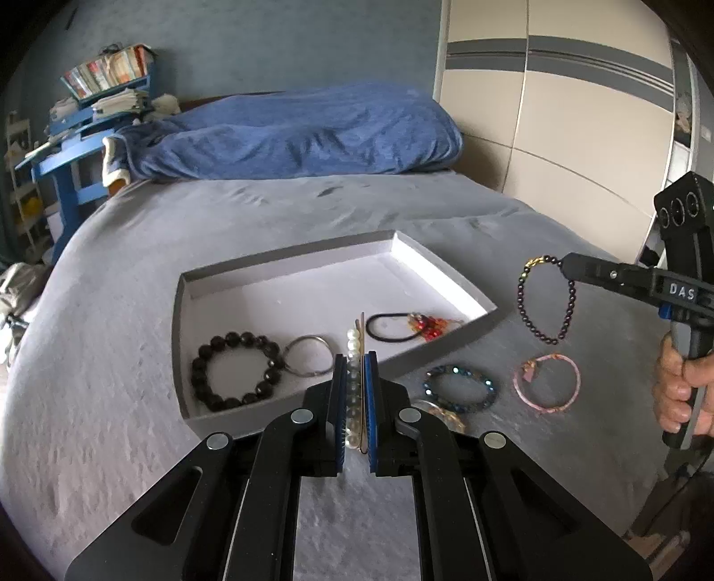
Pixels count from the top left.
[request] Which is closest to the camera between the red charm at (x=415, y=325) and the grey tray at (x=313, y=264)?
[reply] The red charm.
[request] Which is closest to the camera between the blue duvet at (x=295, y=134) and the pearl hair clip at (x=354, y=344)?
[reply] The pearl hair clip.
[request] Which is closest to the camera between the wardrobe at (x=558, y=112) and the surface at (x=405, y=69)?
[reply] The wardrobe at (x=558, y=112).
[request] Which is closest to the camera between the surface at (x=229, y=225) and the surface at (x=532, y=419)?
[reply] The surface at (x=532, y=419).
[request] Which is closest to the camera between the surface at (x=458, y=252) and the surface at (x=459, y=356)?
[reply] The surface at (x=459, y=356).
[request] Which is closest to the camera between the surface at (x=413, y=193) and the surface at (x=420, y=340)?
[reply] The surface at (x=420, y=340).
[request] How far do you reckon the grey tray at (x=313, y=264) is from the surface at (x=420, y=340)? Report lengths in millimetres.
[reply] Around 165 mm.
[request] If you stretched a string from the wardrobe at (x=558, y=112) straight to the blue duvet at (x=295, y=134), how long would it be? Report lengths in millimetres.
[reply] Around 1261 mm.
